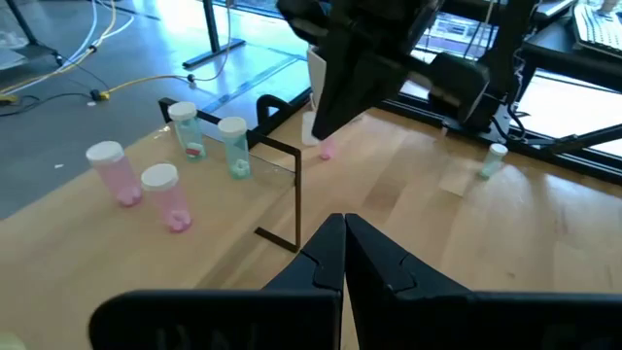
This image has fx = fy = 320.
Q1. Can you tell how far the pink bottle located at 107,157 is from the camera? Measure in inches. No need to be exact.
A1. 11 in

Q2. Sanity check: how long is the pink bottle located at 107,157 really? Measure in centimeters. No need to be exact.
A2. 6 cm

